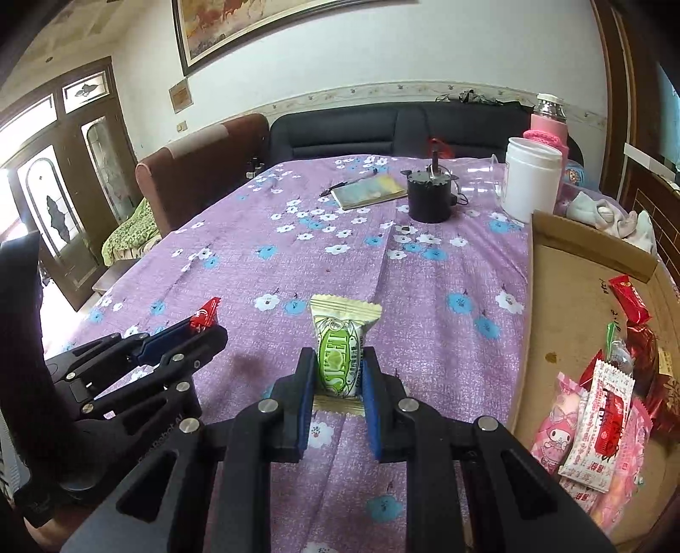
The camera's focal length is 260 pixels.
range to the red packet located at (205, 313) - 6.4 inches
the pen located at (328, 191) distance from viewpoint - 17.0 inches
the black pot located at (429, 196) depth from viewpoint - 11.5 inches
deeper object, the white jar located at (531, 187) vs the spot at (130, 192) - the spot at (130, 192)
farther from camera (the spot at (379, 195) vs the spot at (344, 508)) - the spot at (379, 195)
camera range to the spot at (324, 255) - 11.3 inches
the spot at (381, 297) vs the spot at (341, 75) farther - the spot at (341, 75)
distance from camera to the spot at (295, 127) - 53.9 inches
